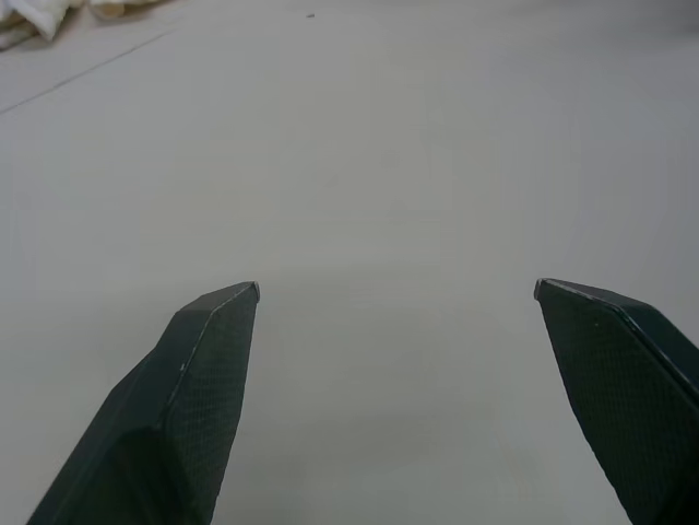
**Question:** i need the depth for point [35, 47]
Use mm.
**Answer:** ~348 mm

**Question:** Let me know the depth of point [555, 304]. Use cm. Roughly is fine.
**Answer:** ~9 cm

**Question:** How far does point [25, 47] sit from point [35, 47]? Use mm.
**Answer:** ~9 mm

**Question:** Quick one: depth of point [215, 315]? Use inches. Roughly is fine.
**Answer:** ~3 in

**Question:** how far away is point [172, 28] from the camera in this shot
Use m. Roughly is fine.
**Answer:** ~0.36 m

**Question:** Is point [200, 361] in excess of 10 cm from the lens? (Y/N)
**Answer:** N

